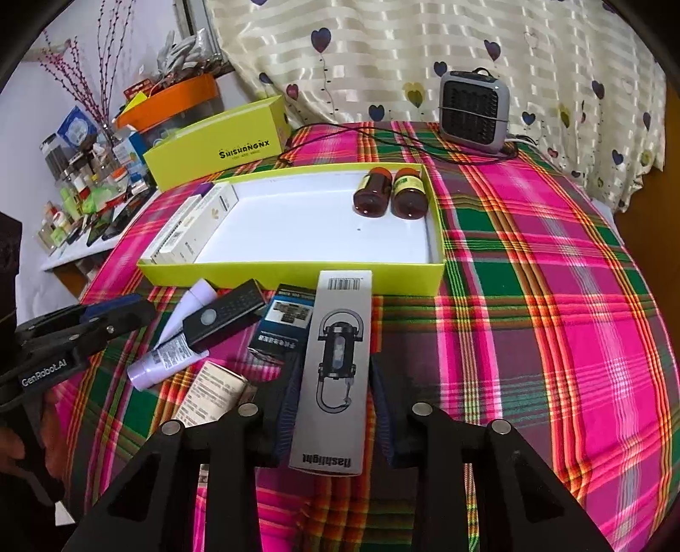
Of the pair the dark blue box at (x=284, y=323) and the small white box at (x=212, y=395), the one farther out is the dark blue box.
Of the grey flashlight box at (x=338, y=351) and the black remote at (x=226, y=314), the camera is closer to the grey flashlight box.
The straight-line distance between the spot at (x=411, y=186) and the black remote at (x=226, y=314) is 7 inches.
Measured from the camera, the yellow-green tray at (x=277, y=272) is 7 inches away.
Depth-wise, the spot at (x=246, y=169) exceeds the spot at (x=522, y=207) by 6 inches.
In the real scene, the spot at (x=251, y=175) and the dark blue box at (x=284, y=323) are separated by 8 inches, point to point.
